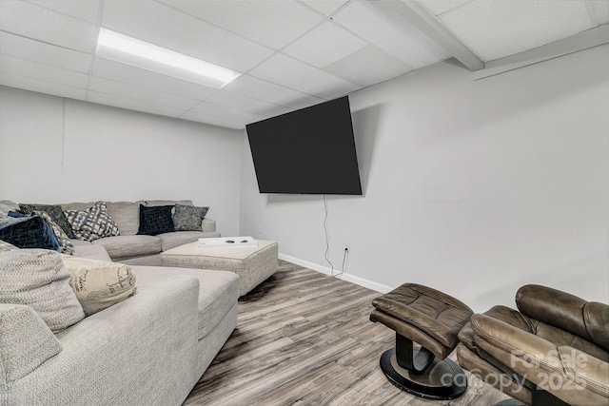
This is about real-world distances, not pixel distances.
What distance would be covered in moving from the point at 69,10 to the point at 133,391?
251cm

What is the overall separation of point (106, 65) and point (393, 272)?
12.2 feet

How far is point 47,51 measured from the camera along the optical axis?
2.54m

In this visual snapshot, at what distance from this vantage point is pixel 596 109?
185 cm

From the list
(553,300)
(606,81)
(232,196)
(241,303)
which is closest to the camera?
(553,300)

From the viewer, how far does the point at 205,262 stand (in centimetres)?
281

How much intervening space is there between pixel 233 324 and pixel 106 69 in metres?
2.93

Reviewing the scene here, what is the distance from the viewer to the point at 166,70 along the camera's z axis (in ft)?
9.61

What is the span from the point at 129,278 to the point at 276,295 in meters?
1.96

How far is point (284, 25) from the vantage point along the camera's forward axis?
2066 mm

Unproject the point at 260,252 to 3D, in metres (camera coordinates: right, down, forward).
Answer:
(-0.50, 0.55, 3.06)

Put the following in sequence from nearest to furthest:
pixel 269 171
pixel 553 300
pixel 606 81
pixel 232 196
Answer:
pixel 553 300 < pixel 606 81 < pixel 269 171 < pixel 232 196

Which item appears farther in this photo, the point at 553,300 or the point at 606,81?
the point at 606,81

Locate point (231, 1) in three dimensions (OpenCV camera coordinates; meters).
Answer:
(-0.49, -1.35, 1.83)

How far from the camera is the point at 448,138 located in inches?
103

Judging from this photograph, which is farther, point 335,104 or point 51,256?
point 335,104

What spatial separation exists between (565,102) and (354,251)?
2359 mm

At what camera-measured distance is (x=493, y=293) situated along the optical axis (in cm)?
229

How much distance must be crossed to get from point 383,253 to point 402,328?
1.60 metres

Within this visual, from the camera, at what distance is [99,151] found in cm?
421

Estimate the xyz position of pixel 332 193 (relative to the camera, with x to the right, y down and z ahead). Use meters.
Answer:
(0.36, -0.12, 3.50)

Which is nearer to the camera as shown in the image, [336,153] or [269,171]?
[336,153]

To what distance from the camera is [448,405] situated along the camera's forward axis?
4.96 feet
